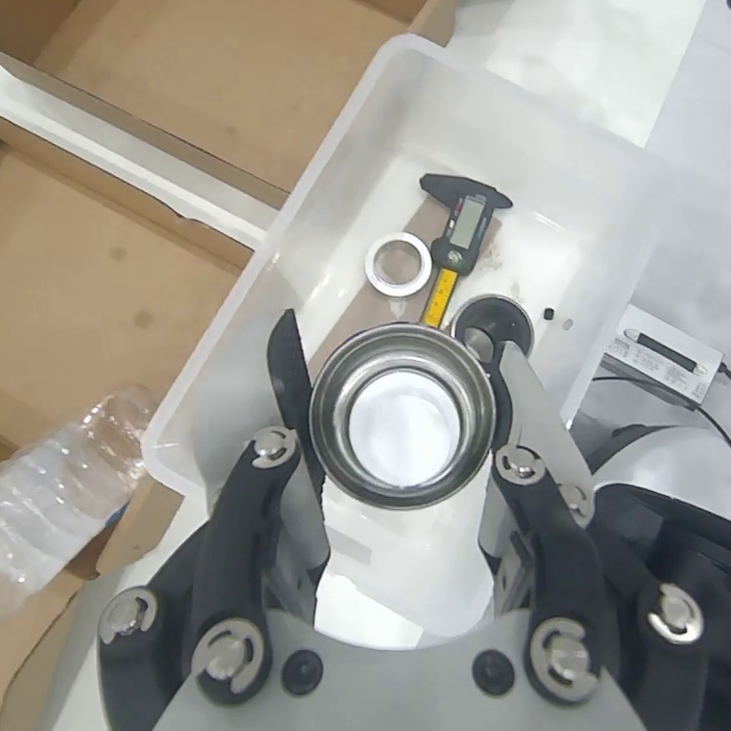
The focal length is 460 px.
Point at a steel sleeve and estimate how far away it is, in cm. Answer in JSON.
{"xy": [399, 421], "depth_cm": 10.9}
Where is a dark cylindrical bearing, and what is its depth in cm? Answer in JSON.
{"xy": [498, 324], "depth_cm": 29.1}
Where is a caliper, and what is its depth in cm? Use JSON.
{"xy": [464, 228], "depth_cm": 33.8}
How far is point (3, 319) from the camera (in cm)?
34.0
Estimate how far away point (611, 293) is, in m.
0.270
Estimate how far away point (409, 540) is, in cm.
32.1
